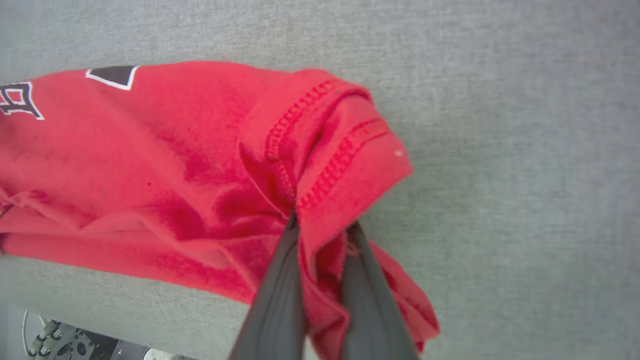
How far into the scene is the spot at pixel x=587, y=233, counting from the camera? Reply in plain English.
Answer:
In camera coordinates, the spot at pixel x=587, y=233 has a depth of 10 centimeters.
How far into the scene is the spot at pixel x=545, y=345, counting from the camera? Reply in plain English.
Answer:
In camera coordinates, the spot at pixel x=545, y=345 has a depth of 11 centimeters.
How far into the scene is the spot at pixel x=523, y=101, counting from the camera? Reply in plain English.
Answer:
In camera coordinates, the spot at pixel x=523, y=101 has a depth of 11 centimeters.
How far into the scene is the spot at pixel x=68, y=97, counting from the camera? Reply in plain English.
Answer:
In camera coordinates, the spot at pixel x=68, y=97 has a depth of 15 centimeters.
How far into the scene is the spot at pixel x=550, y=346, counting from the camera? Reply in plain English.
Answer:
In camera coordinates, the spot at pixel x=550, y=346 has a depth of 11 centimeters.
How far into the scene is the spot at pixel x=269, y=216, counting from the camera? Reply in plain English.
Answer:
In camera coordinates, the spot at pixel x=269, y=216 has a depth of 12 centimeters.
